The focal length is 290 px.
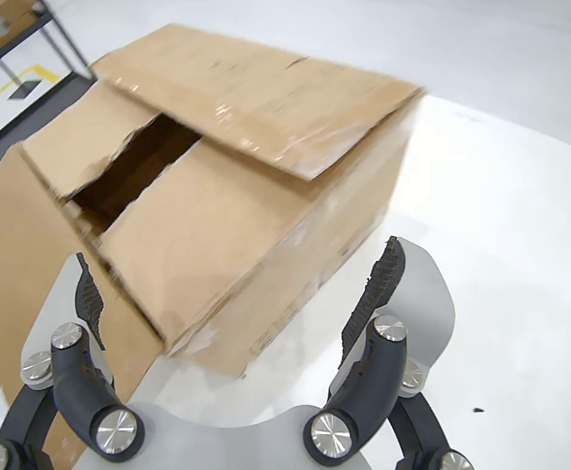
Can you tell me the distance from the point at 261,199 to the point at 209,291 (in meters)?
0.066

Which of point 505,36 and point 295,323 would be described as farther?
point 505,36

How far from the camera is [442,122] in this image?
399 mm

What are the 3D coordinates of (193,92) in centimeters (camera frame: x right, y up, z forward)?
(-8.0, 12.3, 23.8)

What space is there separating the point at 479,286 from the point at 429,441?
260 mm

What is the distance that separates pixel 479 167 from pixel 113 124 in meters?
0.404

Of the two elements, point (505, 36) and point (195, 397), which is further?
point (505, 36)

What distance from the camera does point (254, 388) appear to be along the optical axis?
273 mm

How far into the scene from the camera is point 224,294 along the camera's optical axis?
0.158 m

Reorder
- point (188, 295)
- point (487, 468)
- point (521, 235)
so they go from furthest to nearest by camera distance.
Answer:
point (521, 235) > point (487, 468) > point (188, 295)

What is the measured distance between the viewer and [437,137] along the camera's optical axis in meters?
0.388

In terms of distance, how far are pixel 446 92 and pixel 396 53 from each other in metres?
0.366

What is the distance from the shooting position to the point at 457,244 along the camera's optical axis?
12.48 inches

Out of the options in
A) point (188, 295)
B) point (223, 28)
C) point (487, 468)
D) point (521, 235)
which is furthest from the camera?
point (223, 28)

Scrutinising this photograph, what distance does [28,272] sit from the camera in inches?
7.49

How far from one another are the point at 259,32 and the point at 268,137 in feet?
6.767

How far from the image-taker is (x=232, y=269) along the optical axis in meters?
0.165

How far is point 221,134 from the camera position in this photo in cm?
20.1

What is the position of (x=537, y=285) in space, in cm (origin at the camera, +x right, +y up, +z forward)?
(23.2, -4.7, 28.8)

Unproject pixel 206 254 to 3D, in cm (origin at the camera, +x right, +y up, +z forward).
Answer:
(-5.0, -1.2, 17.2)

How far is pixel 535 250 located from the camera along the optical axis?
0.998ft

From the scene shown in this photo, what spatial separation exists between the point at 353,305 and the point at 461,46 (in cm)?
167.5

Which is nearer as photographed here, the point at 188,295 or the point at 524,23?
the point at 188,295
